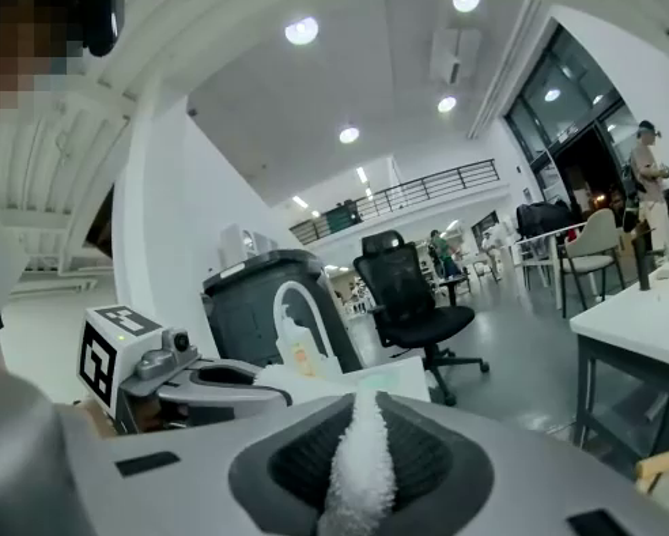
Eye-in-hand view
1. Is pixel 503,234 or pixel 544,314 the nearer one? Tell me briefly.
pixel 544,314
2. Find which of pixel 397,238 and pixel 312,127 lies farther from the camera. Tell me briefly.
Pixel 312,127 is the more distant one.
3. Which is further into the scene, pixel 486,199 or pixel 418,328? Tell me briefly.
Pixel 486,199 is more distant.
